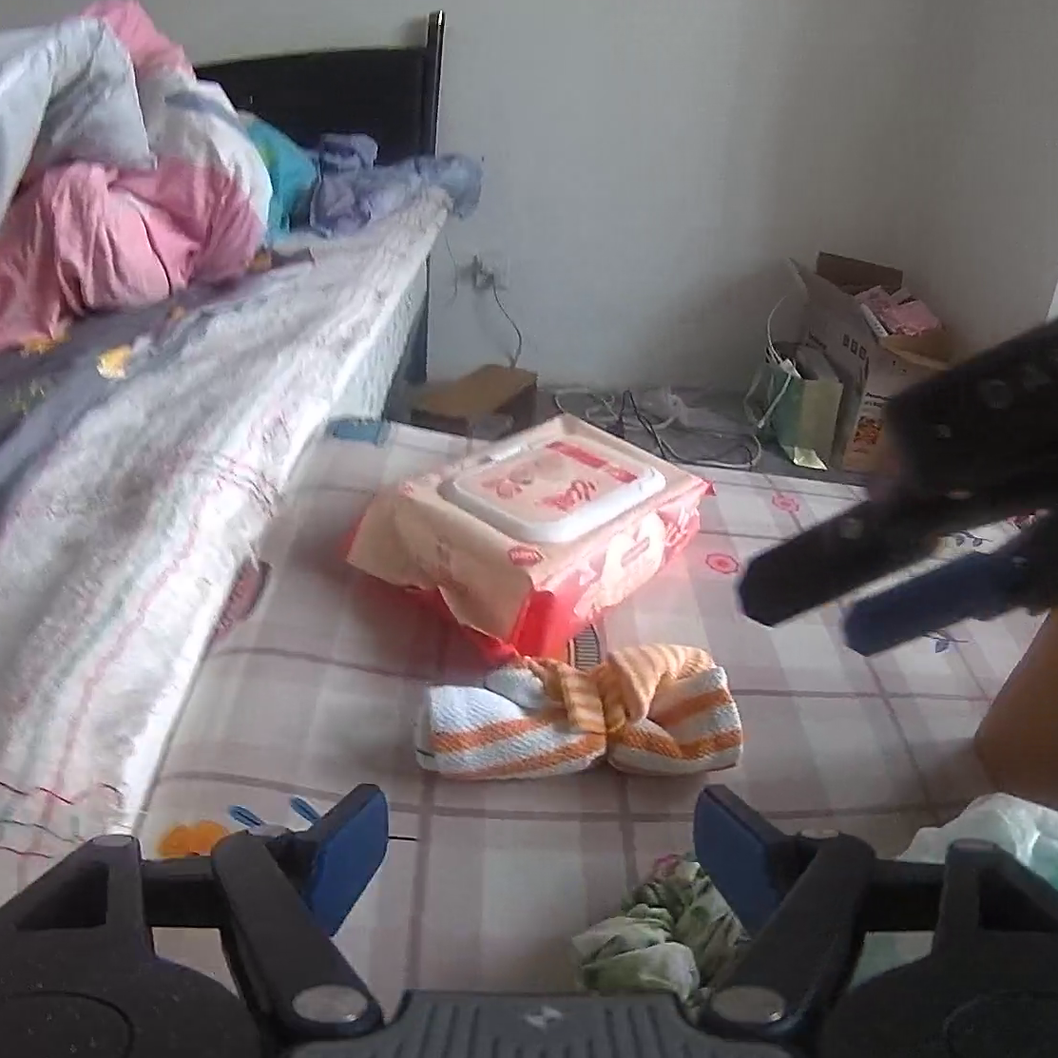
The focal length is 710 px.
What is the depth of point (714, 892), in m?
0.221
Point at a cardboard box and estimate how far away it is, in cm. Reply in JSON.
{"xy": [875, 367], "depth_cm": 145.3}
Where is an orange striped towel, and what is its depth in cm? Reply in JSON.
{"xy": [658, 706], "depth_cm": 28.6}
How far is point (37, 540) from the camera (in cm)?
32.6
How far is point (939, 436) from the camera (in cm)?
10.6
